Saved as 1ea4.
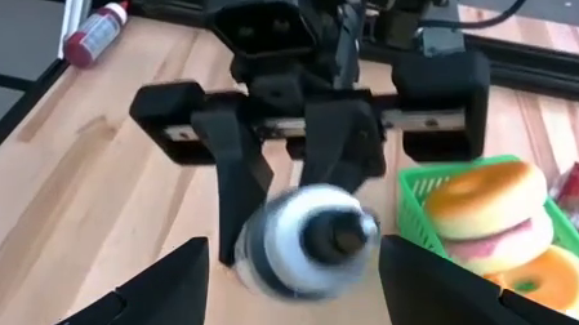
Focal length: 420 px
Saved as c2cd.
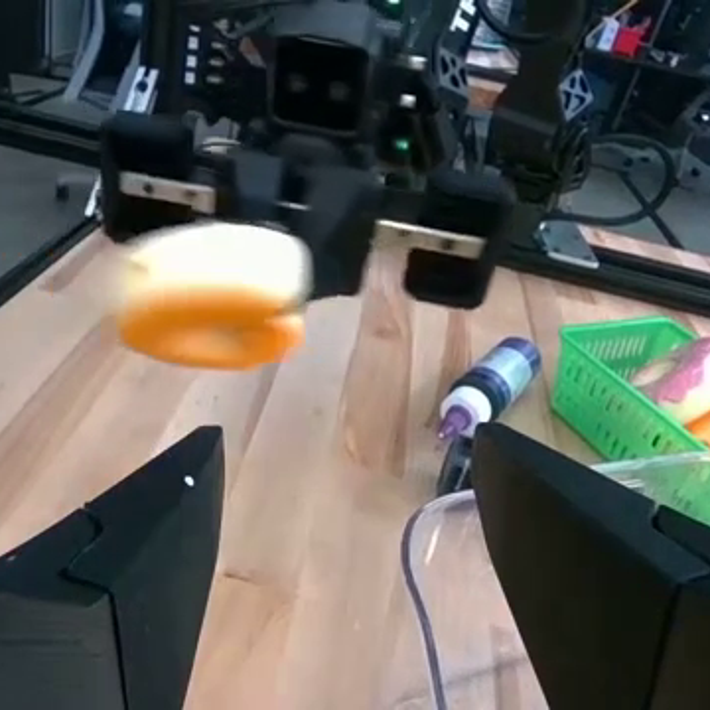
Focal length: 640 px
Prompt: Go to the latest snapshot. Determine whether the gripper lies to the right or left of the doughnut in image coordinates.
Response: left

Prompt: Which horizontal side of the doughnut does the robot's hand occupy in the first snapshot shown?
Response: left

